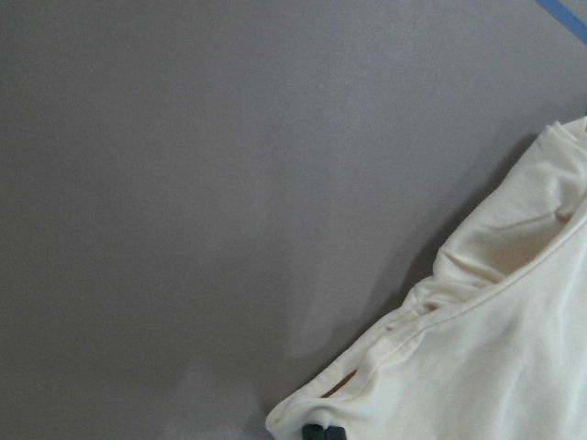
Input: Estimate how far from the lens the surface at [173, 306] is. Use inches.
Output: 5.8 inches.
Input: Estimate how far from the lens the surface at [476, 86] is. Use inches.
Output: 7.8 inches.
Input: Estimate how far from the lens the surface at [485, 236] is. Use inches.
Output: 7.2 inches.
Input: Estimate how far from the lens the surface at [560, 383] is. Use inches.
Output: 7.6 inches.
Input: Estimate how far from the lens the surface at [136, 162] is. Use inches.
Output: 5.7 inches.
Input: Estimate how far from the lens the surface at [4, 78] is. Use inches.
Output: 5.1 inches.
Input: What distance separates the surface at [152, 159] from the camera (inches)?
Output: 5.8 inches.
